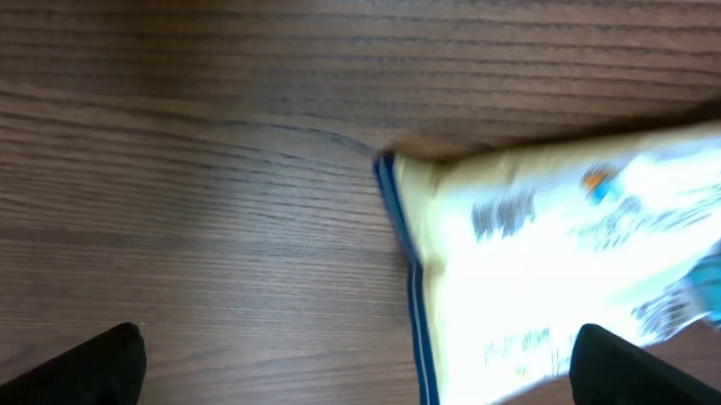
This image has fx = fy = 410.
[request] Verify: the spot at pixel x=281, y=211 has smaller depth from the camera than the spot at pixel x=10, y=42.
[A] Yes [B] No
[reply] [B]
[request] Camera distance of the spot at pixel x=409, y=143?
[A] 189 millimetres [B] 619 millimetres [C] 342 millimetres [D] 105 millimetres
[reply] [A]
[request] distance camera the spot at pixel x=26, y=168
[A] 173 millimetres [B] 22 millimetres [C] 87 millimetres [D] 44 millimetres
[reply] [A]
[request] Tell me the distance from the viewpoint to the spot at pixel x=655, y=44.
[A] 112 millimetres [B] 432 millimetres [C] 175 millimetres [D] 275 millimetres
[reply] [C]
[request] what is distance of the spot at pixel x=271, y=152 to the camera
[A] 183 millimetres [B] 111 millimetres [C] 67 millimetres [D] 40 millimetres
[reply] [A]
[request] Say the depth of the spot at pixel x=255, y=188.
[A] 51 millimetres [B] 193 millimetres [C] 26 millimetres [D] 100 millimetres
[reply] [B]
